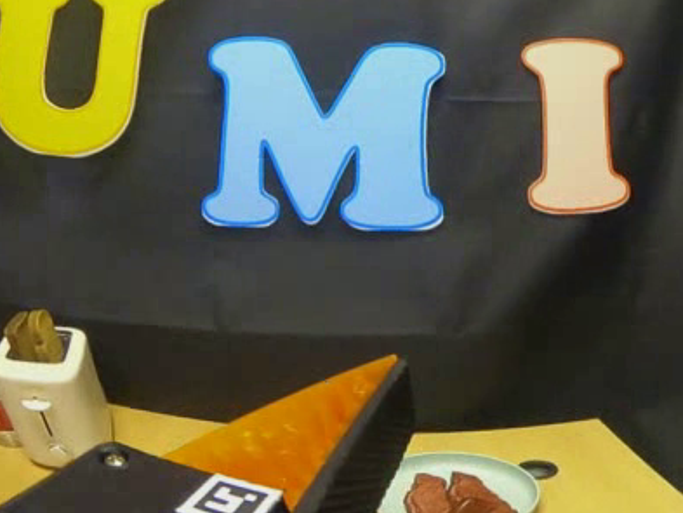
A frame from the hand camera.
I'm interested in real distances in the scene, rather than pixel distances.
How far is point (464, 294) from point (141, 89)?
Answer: 620 millimetres
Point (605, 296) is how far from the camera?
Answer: 841 millimetres
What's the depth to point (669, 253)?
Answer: 800 millimetres
